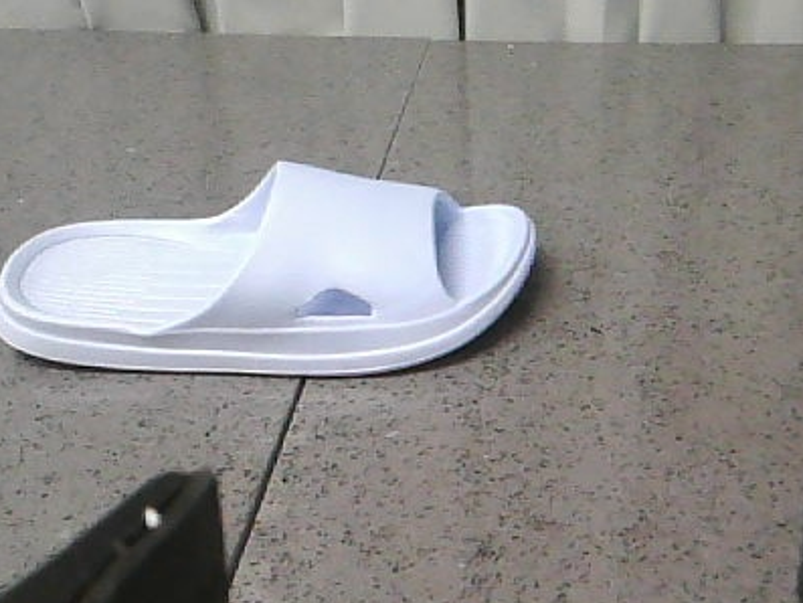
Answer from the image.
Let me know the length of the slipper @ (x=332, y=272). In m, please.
0.229 meters
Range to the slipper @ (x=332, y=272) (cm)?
41.6 centimeters
